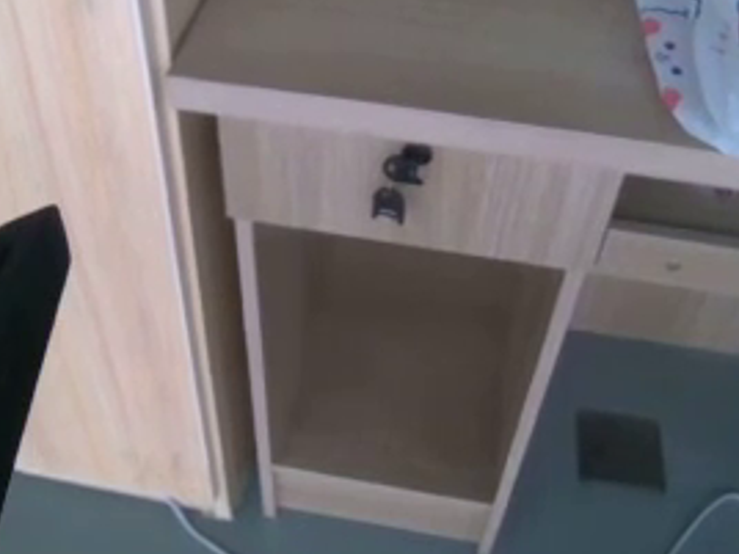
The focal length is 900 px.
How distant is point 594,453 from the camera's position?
110.9 cm

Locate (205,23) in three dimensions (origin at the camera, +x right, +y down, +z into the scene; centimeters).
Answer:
(-11.1, -17.1, 60.1)

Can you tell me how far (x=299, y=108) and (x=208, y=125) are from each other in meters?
0.110

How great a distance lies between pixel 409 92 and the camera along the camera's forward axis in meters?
0.570

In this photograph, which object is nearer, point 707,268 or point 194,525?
point 707,268

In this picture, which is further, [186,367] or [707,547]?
[707,547]

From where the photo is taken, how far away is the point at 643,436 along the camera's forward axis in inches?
44.43

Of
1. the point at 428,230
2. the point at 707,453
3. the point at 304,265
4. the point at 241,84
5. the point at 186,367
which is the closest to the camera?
the point at 241,84

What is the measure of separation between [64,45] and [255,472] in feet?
2.033

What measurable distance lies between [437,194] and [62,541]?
64.7 centimetres

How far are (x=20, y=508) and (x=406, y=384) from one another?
0.463m

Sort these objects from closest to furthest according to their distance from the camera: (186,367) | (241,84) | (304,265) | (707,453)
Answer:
(241,84) < (186,367) < (304,265) < (707,453)

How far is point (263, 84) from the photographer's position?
56.6cm

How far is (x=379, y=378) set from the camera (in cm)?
102.6

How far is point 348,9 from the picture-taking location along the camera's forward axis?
2.038ft

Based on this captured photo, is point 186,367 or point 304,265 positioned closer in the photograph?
point 186,367

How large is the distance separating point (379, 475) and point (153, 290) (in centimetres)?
36.7

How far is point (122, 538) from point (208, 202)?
497 mm

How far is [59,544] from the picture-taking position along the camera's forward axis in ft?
3.252

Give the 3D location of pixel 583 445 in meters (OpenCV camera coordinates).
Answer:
(0.258, 0.206, 1.115)

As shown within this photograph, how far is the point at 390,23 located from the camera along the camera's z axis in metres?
0.613

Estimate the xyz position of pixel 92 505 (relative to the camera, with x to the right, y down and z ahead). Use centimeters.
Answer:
(-31.9, 26.3, 102.2)

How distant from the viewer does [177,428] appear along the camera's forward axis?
0.862 m
